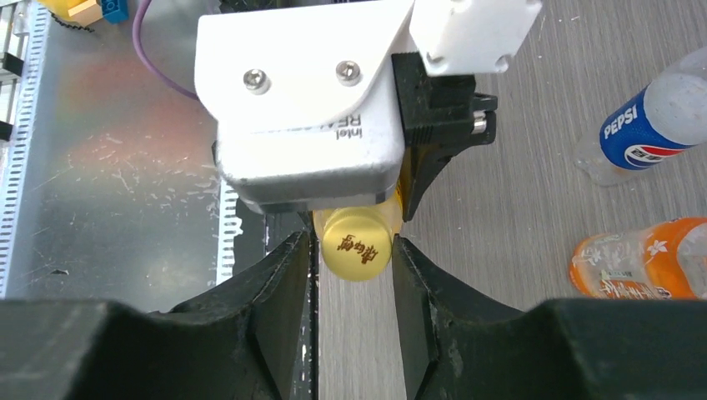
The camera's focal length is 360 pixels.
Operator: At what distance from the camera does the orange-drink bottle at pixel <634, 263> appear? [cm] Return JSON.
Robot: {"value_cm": 27.1}
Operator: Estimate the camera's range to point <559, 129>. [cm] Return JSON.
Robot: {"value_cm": 42.8}
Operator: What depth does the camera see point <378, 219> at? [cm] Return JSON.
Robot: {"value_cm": 15.1}
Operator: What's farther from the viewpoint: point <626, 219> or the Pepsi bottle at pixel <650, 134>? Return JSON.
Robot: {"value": "point <626, 219>"}
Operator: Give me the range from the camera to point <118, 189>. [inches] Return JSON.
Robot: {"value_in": 20.4}
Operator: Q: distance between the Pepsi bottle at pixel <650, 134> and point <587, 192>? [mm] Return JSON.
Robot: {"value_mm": 133}
